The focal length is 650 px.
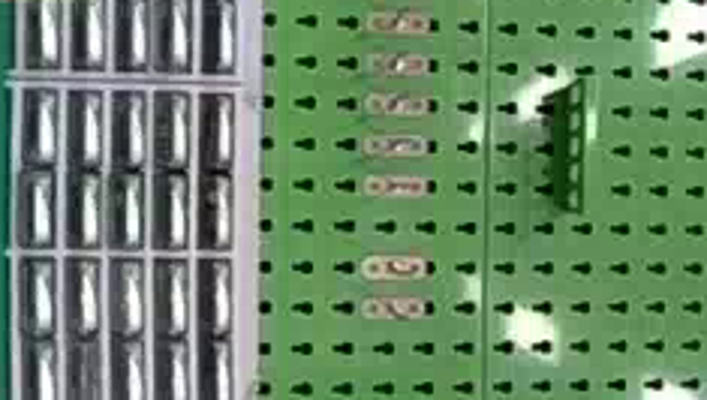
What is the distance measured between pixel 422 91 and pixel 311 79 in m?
0.14

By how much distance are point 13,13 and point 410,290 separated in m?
0.52

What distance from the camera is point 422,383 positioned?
802mm

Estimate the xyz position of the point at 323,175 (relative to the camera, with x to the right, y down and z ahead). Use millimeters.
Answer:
(-35, -29, 799)

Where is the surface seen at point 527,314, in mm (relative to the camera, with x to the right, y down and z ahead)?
(219, 144, 803)

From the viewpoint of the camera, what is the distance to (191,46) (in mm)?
639

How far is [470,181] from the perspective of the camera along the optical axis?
2.645ft

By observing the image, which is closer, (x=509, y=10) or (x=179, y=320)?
(x=179, y=320)

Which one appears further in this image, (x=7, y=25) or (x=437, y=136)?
(x=437, y=136)

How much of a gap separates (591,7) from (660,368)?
469mm

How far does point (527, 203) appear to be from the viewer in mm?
803

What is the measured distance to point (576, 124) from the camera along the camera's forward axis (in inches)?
29.76

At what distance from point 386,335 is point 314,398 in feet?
0.38

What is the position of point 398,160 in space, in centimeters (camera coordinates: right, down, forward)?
(5.7, -4.8, 80.0)

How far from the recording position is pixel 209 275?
0.64m

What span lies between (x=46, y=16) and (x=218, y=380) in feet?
1.27

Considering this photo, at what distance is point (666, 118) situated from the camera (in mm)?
806

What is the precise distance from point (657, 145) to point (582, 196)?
0.511ft

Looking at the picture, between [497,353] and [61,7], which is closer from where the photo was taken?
[61,7]

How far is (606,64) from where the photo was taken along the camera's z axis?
0.81m

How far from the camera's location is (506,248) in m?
0.80
